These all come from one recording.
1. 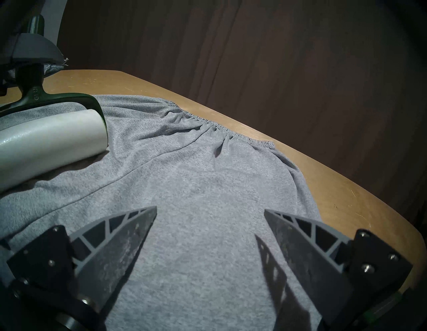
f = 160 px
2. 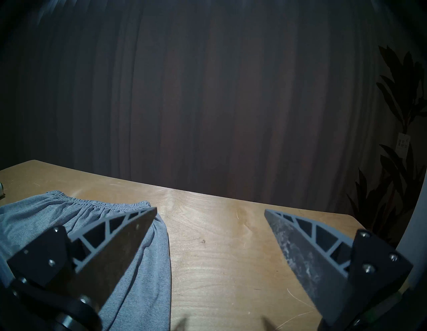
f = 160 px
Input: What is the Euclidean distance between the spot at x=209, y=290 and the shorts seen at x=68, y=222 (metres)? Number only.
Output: 0.275
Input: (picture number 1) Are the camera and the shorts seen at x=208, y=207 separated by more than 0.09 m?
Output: Yes
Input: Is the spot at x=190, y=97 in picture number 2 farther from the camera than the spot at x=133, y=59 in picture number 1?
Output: No
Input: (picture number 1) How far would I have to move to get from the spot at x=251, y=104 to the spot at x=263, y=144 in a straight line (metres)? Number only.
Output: 0.816
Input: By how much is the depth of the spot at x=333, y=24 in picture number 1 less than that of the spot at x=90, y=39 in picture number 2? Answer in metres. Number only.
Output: 0.328
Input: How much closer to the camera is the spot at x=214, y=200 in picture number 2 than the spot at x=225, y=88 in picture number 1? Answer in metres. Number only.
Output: 0.608
